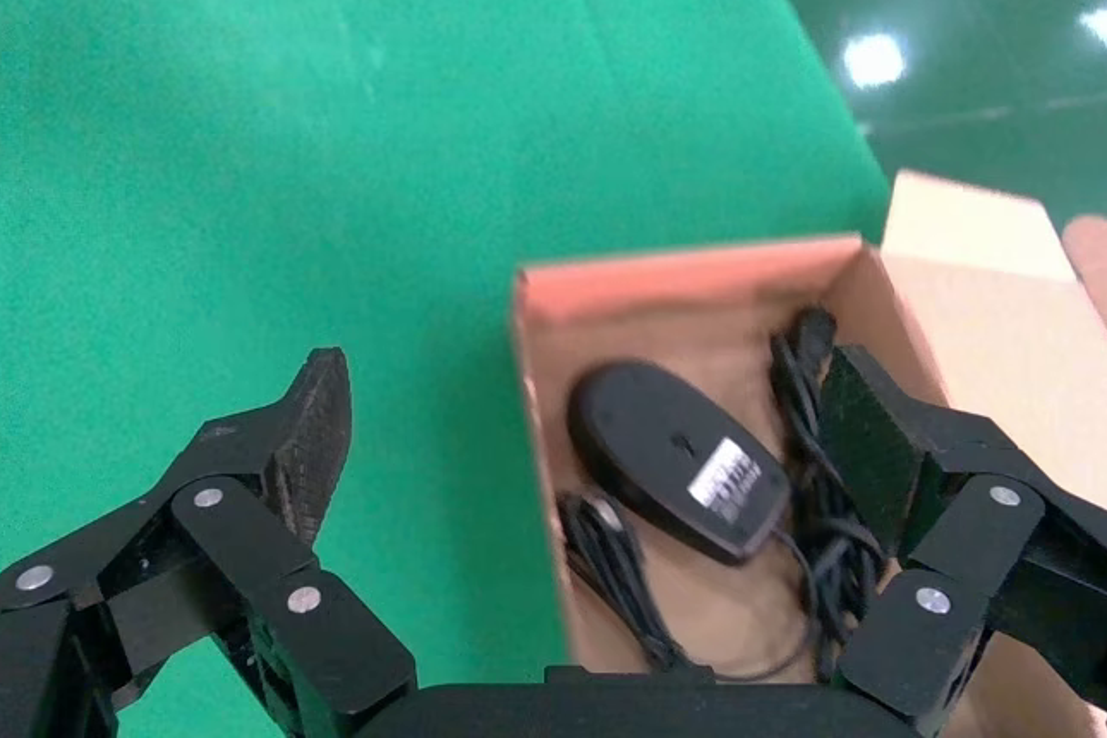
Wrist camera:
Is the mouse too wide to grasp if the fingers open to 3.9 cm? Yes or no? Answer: yes
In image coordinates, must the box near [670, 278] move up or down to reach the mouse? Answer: down
